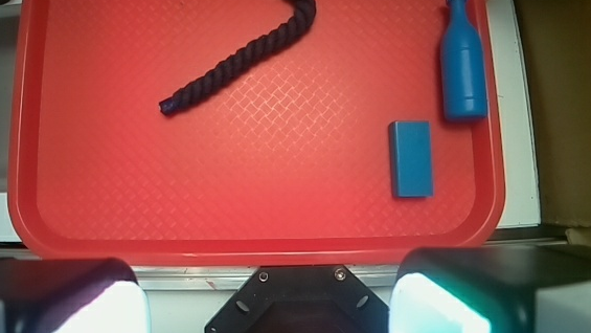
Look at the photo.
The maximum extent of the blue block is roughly 6.3 centimeters.
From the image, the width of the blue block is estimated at 3.5 centimeters.
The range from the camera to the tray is 28.5 centimeters.
